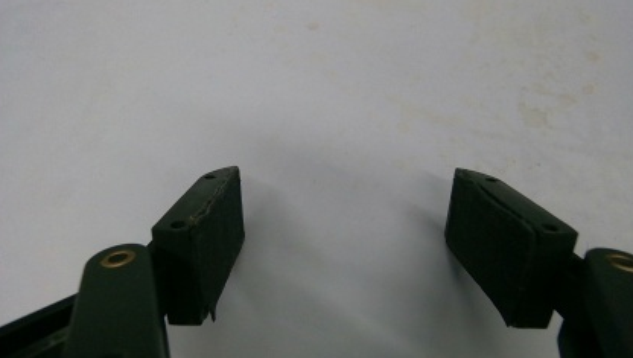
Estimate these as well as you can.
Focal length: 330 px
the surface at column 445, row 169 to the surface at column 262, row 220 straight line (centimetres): 6.9
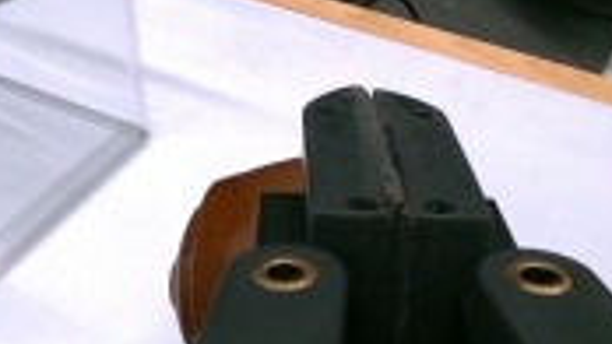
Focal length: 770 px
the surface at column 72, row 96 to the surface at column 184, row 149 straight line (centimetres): 7.0
